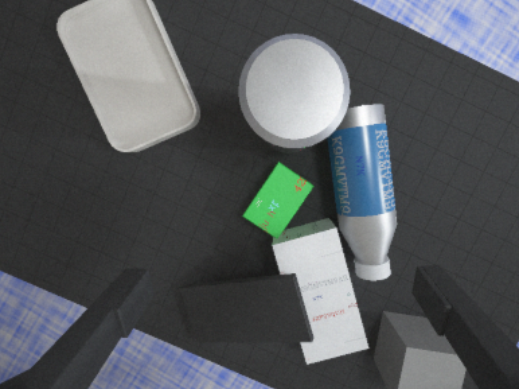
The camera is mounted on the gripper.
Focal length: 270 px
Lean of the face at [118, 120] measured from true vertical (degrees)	89
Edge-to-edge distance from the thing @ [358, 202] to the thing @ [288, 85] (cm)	0.5
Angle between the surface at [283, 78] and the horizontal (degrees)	0
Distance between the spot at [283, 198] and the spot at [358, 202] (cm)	6.4
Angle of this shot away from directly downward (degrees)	9
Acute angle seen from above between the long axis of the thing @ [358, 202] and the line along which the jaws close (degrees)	83
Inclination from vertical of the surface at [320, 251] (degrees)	90
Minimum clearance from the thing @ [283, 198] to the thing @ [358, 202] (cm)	1.8
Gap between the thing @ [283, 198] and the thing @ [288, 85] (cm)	0.9
